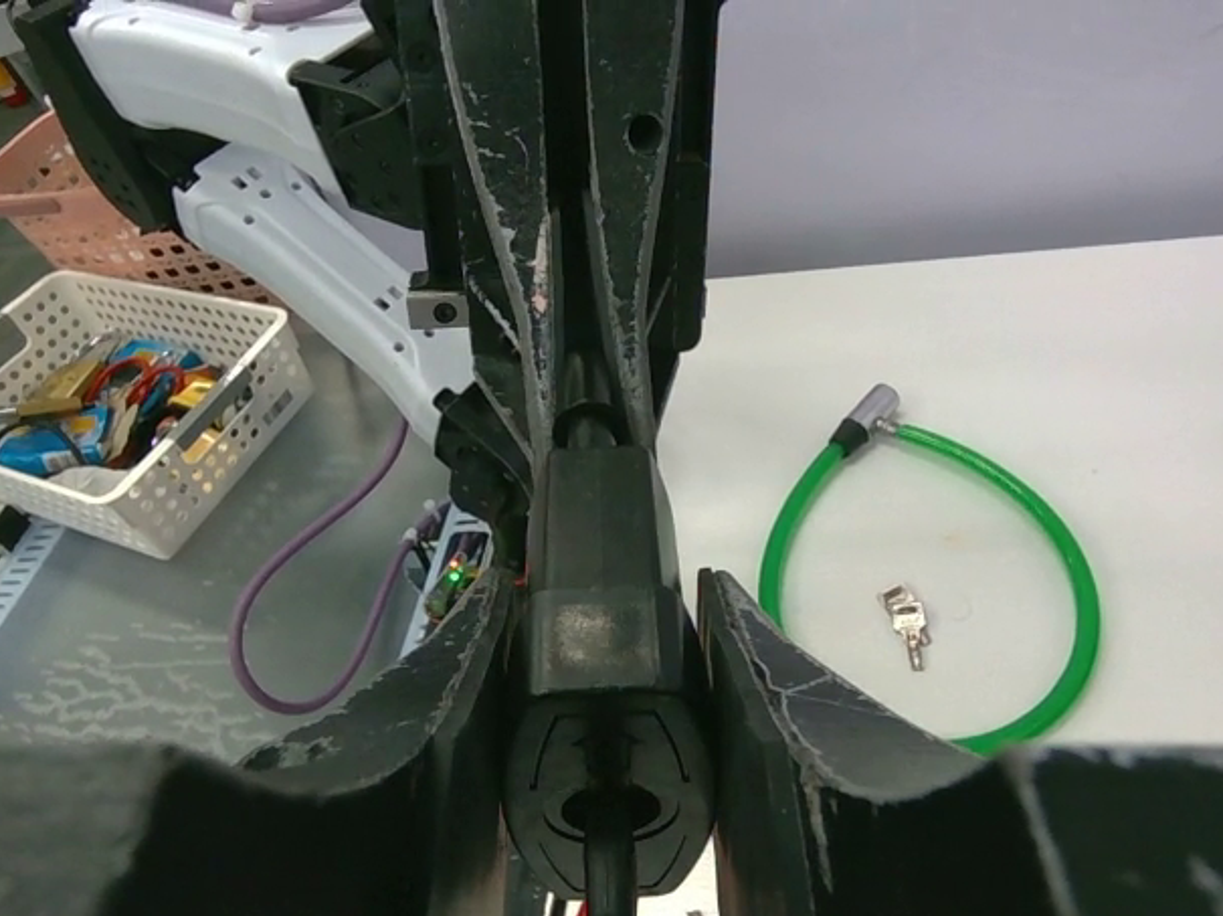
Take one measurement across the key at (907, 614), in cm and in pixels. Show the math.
Actual span ≈ 3.9 cm
Opposite edges: (894, 586), (923, 649)
Apparent span = √((923 - 894)² + (649 - 586)²) = 69 px
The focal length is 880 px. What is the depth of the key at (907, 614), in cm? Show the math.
Depth = focal length · actual span / apparent span = 880 · 3.9 / 69 = 49.7 cm
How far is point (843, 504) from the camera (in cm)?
55.8
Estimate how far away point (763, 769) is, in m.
0.087
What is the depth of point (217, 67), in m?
0.362
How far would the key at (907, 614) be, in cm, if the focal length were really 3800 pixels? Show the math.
Depth = focal length · actual span / apparent span = 3800 · 3.9 / 69 = 214.8 cm
